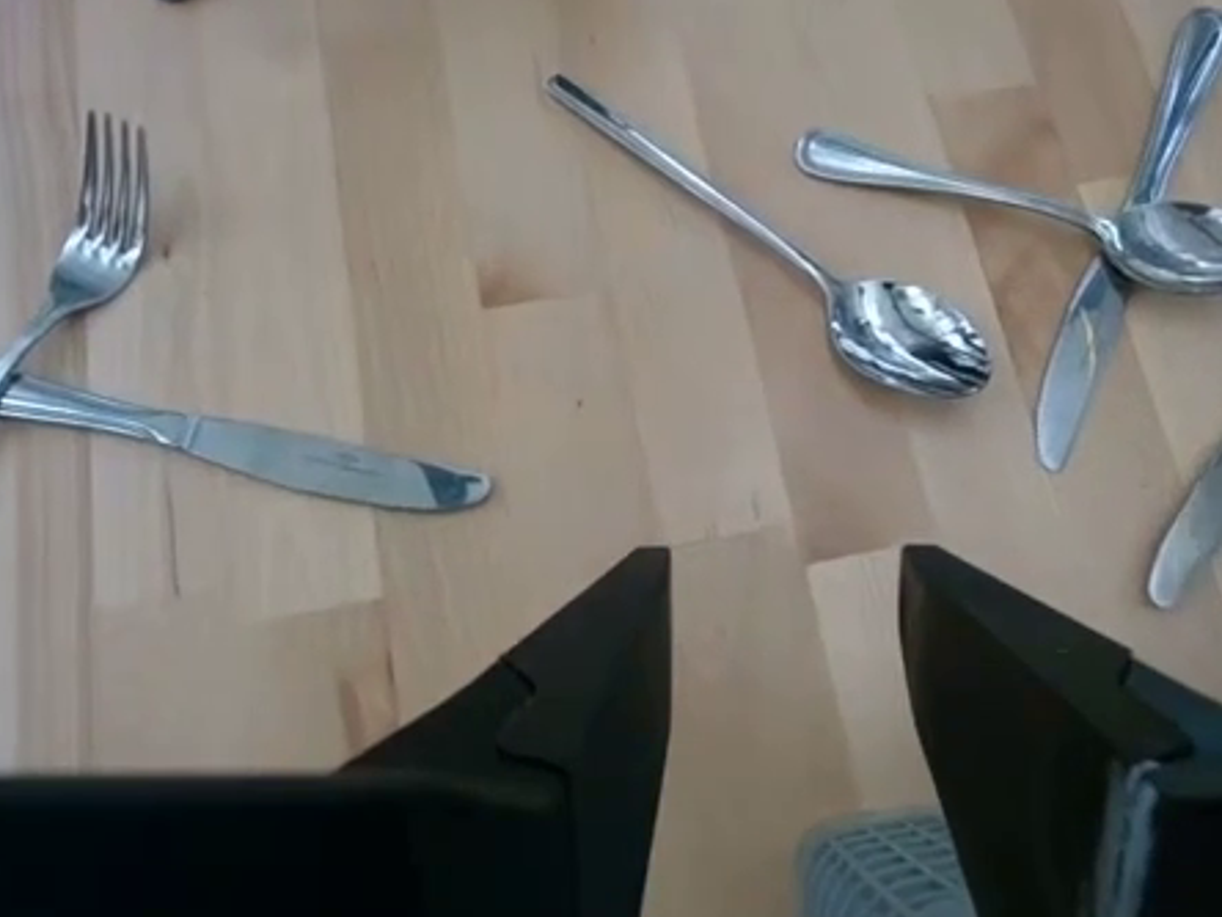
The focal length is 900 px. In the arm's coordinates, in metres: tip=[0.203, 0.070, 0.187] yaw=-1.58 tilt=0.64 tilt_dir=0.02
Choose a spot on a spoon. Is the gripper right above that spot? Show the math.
Spoon: pixel (901, 334)
Spot straight below the gripper: (756, 644)
Offset right in the image ≈ 0.051 m
Offset up in the image ≈ 0.103 m
Image right, in the arm's axes = (cos(yaw), sin(yaw)) = (cos(-1.58), sin(-1.58)) = (-0.009, -1.000)
Image up, in the arm's axes = (-sin(yaw), cos(yaw)) = (1.000, -0.009)
Move = offset right × image right + offset up × image up = 0.051 × (-0.009, -1.000) + 0.103 × (1.000, -0.009) = (0.103, -0.052) m
Target = tip + move = (0.203, 0.070) + (0.103, -0.052) = (0.306, 0.018) m
Length of the move = √(0.103² + (-0.052)²) = 0.115 m
Lined up (within 0.02 m)? 0.115 ≥ 0.02, so no
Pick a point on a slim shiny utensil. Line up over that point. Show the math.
Slim shiny utensil: pixel (105, 240)
Spot straight below the gripper: (756, 644)
Offset right in the image ≈ -0.235 m
Offset up in the image ≈ 0.141 m
Image right, in the arm's axes = (cos(yaw), sin(yaw)) = (cos(-1.58), sin(-1.58)) = (-0.009, -1.000)
Image up, in the arm's axes = (-sin(yaw), cos(yaw)) = (1.000, -0.009)
Move = offset right × image right + offset up × image up = -0.235 × (-0.009, -1.000) + 0.141 × (1.000, -0.009) = (0.143, 0.234) m
Target = tip + move = (0.203, 0.070) + (0.143, 0.234) = (0.346, 0.304) m
Length of the move = √(0.143² + 0.234²) = 0.274 m
Lined up before moving (within 0.02 m)? 0.274 ≥ 0.02, so no
